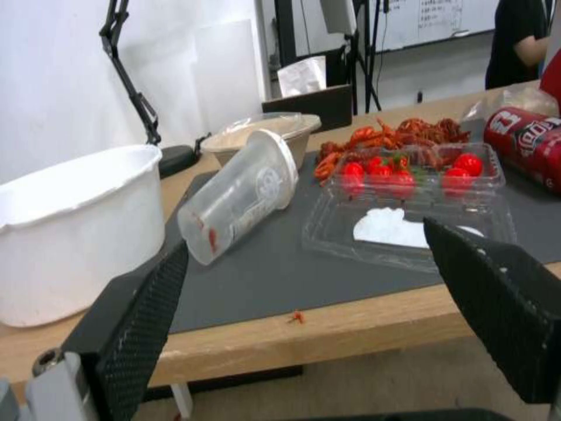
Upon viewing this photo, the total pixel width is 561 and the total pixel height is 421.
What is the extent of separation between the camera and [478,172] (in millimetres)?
361

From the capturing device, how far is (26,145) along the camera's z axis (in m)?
0.854

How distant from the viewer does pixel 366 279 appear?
26.4 cm

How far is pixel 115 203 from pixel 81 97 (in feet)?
2.320

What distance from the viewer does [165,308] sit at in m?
0.101

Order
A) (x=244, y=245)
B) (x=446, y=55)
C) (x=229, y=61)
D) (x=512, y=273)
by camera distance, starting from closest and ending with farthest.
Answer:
(x=512, y=273) < (x=244, y=245) < (x=229, y=61) < (x=446, y=55)

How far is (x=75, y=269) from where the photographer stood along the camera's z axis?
28.0 centimetres

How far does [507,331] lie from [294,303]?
191 mm

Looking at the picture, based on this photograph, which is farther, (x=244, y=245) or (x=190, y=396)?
(x=190, y=396)

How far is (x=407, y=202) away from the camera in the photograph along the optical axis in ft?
1.135

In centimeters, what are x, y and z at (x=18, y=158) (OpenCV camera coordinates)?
(-79.8, -12.9, 86.6)

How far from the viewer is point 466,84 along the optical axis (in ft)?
9.935

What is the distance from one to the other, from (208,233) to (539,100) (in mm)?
527

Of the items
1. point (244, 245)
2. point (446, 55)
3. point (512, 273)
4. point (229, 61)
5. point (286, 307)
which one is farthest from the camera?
point (446, 55)

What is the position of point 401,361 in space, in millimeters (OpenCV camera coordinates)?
(479, 433, 1120)

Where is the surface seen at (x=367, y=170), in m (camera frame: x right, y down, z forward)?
(0.128, -0.049, 0.420)

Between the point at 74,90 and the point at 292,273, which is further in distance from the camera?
the point at 74,90

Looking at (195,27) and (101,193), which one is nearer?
(101,193)

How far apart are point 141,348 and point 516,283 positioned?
0.106m

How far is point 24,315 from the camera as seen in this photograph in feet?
0.945

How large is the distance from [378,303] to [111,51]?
738 mm

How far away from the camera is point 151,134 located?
701 mm

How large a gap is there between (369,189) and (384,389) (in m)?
0.877
